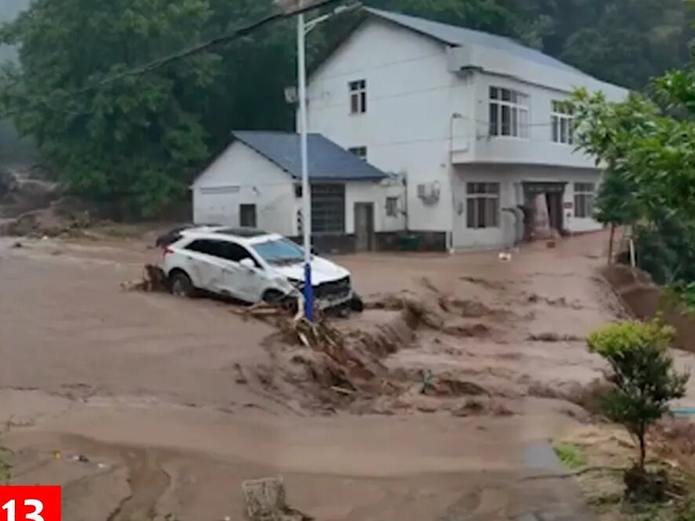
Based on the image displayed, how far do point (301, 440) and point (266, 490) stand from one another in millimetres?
3358

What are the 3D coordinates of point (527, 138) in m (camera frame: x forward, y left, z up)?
(30.35, -5.34, 3.60)

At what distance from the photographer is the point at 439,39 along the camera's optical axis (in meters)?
28.1

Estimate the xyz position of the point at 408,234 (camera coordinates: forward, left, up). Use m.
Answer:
(29.64, -1.75, 0.74)

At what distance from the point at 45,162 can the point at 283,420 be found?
31.6 metres

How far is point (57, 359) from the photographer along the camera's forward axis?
1416 centimetres

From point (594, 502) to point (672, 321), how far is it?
13352mm

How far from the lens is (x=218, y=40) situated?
1296cm

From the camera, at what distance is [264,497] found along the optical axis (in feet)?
24.1

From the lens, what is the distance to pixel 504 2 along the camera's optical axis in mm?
37947

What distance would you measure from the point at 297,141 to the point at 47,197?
1729 centimetres

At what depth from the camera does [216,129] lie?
128 ft

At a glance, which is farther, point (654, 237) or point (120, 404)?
point (654, 237)

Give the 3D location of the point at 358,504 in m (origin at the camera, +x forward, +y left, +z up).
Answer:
(7.82, -0.08, -1.86)

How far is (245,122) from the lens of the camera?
3934cm

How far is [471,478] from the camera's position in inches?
344

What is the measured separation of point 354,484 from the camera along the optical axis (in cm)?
842

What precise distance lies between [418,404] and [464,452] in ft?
10.9

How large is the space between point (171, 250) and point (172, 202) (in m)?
17.7

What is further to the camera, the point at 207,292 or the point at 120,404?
the point at 207,292

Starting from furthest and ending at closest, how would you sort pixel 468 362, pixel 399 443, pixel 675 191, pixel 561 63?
pixel 561 63 > pixel 468 362 > pixel 399 443 > pixel 675 191

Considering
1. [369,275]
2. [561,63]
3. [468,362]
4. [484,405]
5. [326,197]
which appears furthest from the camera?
[561,63]

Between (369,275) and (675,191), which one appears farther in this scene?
(369,275)
